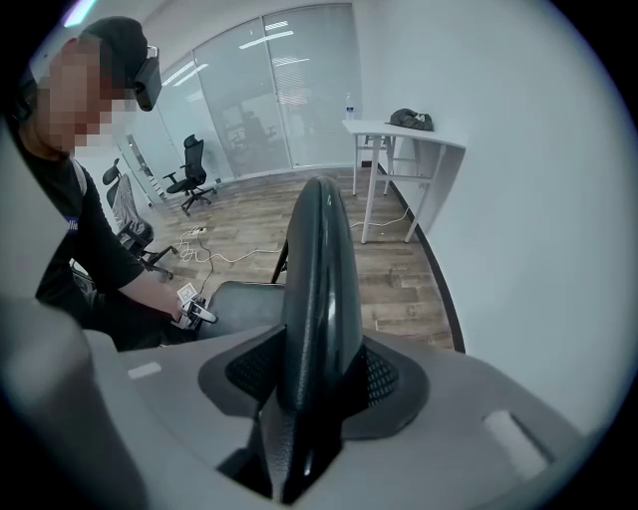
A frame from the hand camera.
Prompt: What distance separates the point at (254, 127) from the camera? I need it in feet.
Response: 6.2 feet.

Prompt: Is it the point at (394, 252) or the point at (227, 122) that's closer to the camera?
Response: The point at (394, 252).

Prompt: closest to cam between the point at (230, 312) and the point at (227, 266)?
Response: The point at (230, 312).

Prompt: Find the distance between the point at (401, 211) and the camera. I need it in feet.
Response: 4.4 feet.

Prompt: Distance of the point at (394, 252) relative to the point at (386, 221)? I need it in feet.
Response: 1.2 feet.

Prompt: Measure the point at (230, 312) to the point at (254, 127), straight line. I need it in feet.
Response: 8.8 feet.

